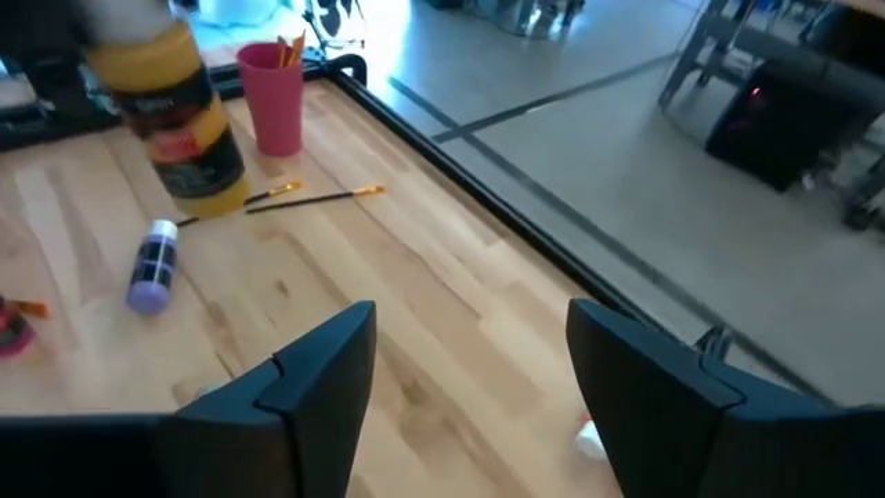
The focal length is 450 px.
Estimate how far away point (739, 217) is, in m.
2.10
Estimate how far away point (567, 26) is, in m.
3.47
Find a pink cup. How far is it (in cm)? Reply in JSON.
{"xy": [273, 94], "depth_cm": 54.4}
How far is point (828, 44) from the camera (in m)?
2.14
